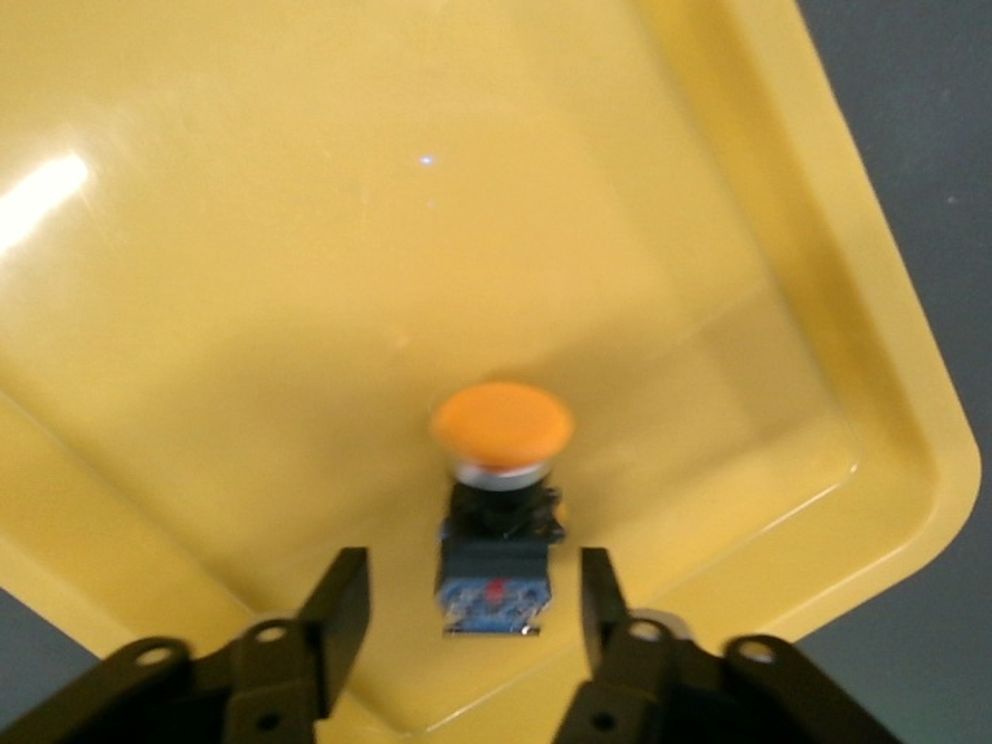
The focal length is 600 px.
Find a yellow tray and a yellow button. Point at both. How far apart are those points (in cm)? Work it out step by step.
Yellow tray: at (301, 217), depth ≈ 17.0 cm
Yellow button: at (493, 425), depth ≈ 16.2 cm
Gap in the image plane ≈ 8.0 cm
Depth gap = 17.0 - 16.2 = 0.8 cm
Straight-line distance = sqrt(gap in the image plane^2 + depth gap^2) = sqrt(8.0^2 + 0.8^2) = 8.0 cm
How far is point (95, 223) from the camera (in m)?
0.164
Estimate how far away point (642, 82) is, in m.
0.168
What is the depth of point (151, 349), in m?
0.178
